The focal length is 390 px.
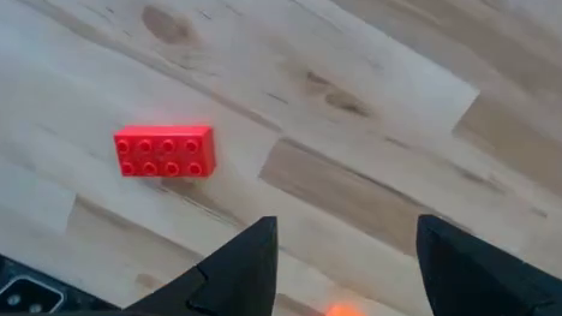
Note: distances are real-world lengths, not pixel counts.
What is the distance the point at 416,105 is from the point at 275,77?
0.10 m

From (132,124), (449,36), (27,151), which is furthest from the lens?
(27,151)

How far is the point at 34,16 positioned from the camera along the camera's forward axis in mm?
277

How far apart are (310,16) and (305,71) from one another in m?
0.04

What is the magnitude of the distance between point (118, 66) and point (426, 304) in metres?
0.30

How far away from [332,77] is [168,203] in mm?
162

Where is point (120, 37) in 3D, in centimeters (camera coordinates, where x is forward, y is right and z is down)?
(27.3, -10.7, -8.1)

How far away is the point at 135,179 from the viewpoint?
0.31 meters

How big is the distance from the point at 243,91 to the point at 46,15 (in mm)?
140

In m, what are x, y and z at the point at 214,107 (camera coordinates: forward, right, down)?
(0.281, -0.046, -0.035)

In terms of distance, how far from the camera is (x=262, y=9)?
252mm

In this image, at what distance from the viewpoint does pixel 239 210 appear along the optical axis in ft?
1.01

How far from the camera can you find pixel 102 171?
0.32 m

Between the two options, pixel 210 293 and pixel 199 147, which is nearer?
pixel 210 293

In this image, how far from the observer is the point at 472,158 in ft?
0.87

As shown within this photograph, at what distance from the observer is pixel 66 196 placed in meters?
0.33

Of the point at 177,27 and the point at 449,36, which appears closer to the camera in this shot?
the point at 449,36

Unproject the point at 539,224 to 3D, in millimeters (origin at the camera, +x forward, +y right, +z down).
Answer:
(275, 195, 50)

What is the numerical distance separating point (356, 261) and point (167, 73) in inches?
7.92

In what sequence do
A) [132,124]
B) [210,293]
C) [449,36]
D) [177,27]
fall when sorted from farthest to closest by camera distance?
1. [132,124]
2. [177,27]
3. [449,36]
4. [210,293]

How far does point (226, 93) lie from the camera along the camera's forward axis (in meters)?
0.28

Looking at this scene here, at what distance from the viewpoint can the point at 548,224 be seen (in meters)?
0.27

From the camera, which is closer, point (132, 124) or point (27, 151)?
point (132, 124)
